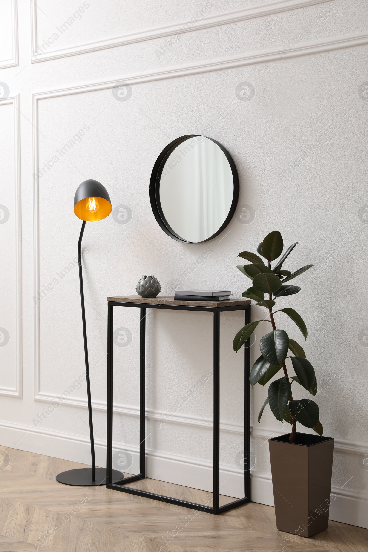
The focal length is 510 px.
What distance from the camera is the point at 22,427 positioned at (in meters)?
3.57

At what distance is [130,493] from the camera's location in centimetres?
277

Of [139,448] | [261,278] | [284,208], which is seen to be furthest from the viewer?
[139,448]

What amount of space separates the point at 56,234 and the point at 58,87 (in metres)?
0.99

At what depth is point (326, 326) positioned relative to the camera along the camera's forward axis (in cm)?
248

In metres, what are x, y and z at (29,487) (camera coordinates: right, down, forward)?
(-0.87, 1.19, 2.86)

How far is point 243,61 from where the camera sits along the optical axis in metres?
2.71

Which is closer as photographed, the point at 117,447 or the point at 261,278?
the point at 261,278

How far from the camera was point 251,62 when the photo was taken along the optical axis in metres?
2.68

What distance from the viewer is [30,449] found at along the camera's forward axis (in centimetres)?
352

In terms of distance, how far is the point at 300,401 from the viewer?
226 centimetres

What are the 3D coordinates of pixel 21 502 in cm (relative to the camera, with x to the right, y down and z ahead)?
(-85, 118, 264)

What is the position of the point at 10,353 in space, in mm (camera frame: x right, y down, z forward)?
(-1254, 559, 3645)

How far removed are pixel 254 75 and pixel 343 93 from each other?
503 millimetres

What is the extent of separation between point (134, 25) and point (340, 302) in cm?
209

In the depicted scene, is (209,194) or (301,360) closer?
(301,360)

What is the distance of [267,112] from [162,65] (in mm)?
769

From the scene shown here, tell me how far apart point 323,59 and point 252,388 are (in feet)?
5.63

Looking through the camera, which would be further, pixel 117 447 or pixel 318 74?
pixel 117 447

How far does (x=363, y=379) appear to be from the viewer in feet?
7.82

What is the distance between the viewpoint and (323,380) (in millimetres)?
2482

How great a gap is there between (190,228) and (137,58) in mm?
1125

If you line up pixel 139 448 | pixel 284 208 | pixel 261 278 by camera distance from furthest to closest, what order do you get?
pixel 139 448, pixel 284 208, pixel 261 278
